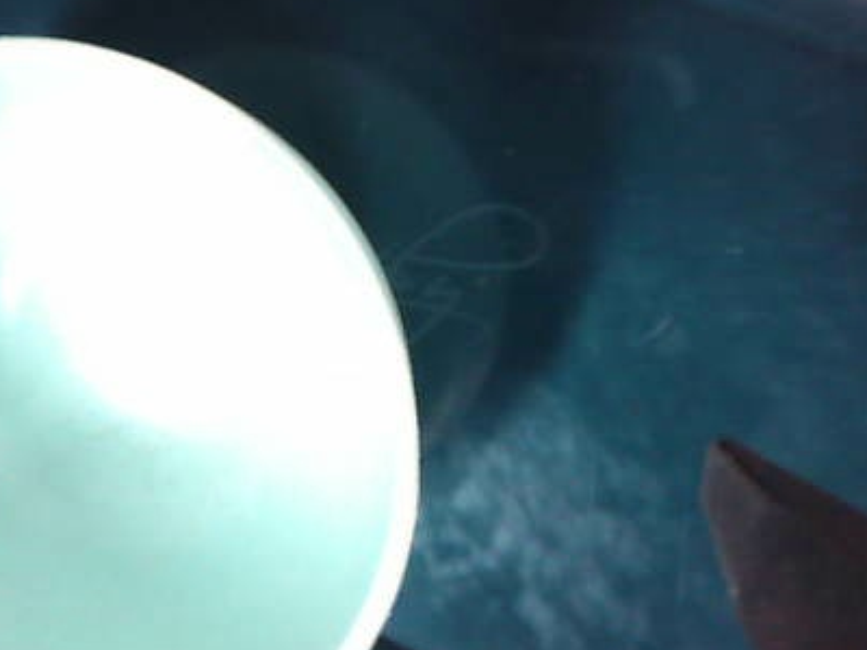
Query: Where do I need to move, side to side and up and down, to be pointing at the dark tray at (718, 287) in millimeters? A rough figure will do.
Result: Right 67 mm, up 0 mm
